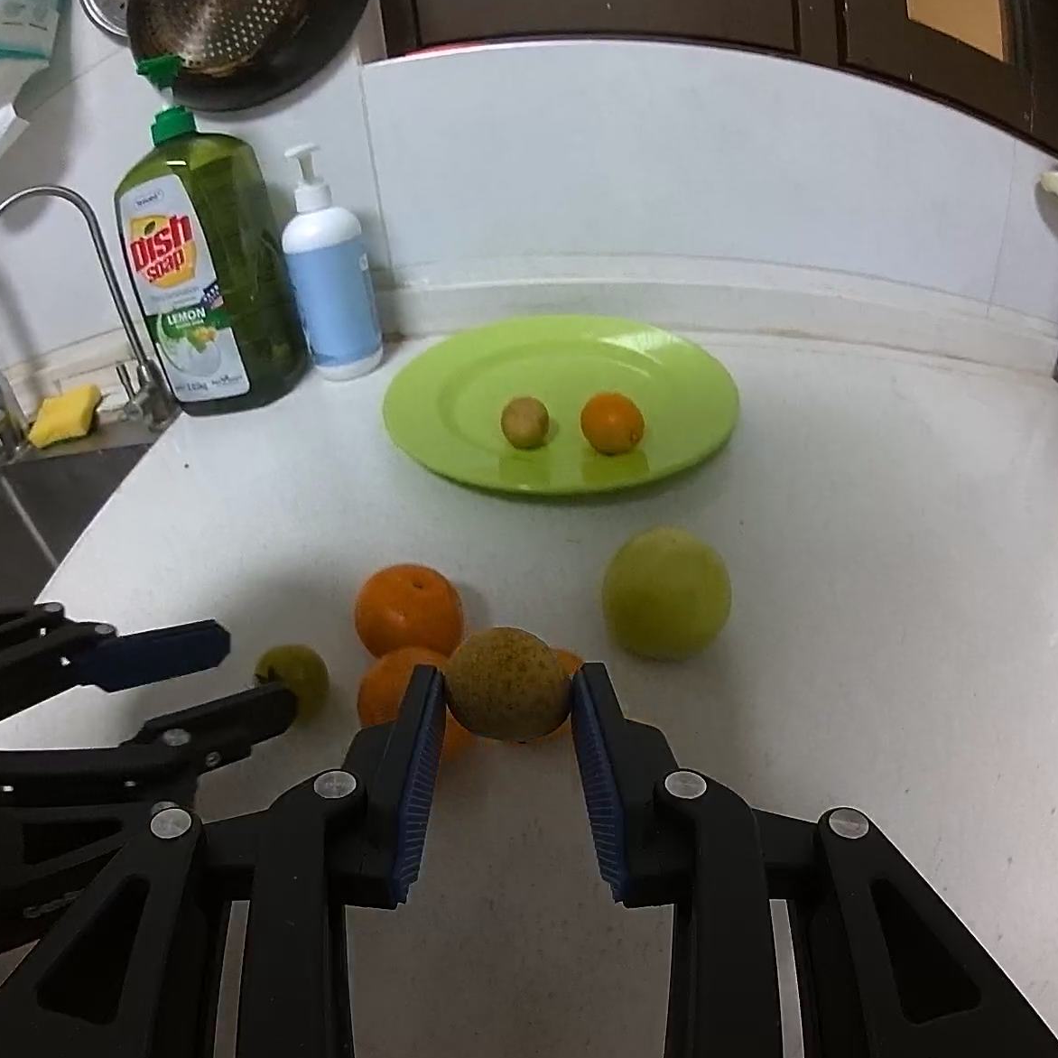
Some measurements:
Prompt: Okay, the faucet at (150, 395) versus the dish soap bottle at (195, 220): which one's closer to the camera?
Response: the dish soap bottle

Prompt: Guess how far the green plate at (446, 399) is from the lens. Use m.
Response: 0.356m

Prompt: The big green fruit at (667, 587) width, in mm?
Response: 48mm

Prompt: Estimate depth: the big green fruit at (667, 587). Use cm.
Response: 18.9cm

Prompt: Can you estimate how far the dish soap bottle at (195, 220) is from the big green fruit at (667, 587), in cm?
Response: 36.7cm

